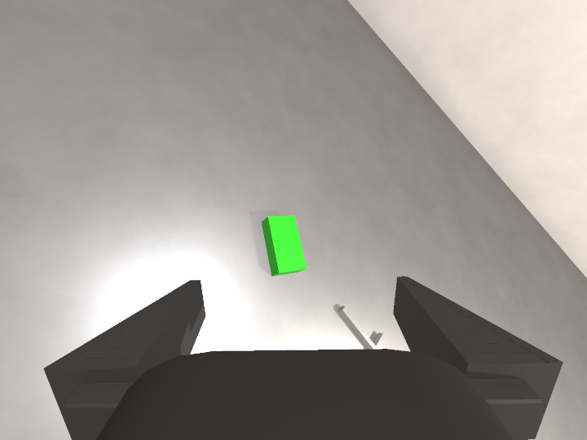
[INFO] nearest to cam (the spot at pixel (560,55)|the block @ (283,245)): the block @ (283,245)
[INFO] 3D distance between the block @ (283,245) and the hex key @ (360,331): 12.0 cm
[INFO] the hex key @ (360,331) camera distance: 28.5 cm
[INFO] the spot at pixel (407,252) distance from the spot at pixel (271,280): 20.7 cm
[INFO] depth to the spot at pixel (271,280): 26.5 cm
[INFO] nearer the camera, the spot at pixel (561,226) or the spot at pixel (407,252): the spot at pixel (407,252)
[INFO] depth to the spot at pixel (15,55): 22.6 cm
